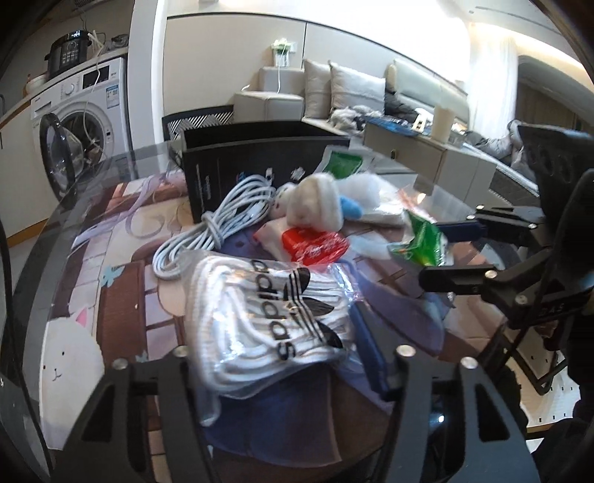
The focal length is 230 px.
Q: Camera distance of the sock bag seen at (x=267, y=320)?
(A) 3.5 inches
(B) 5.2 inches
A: (A) 3.5 inches
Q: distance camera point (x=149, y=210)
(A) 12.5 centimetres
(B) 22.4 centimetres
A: (B) 22.4 centimetres
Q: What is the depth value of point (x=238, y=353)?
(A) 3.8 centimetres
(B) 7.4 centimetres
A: (B) 7.4 centimetres
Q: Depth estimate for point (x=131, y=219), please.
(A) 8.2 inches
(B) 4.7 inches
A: (A) 8.2 inches
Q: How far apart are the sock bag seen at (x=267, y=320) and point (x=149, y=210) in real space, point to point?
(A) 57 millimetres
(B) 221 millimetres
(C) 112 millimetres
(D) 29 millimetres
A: (B) 221 millimetres
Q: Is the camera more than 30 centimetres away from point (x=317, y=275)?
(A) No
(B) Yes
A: (A) No
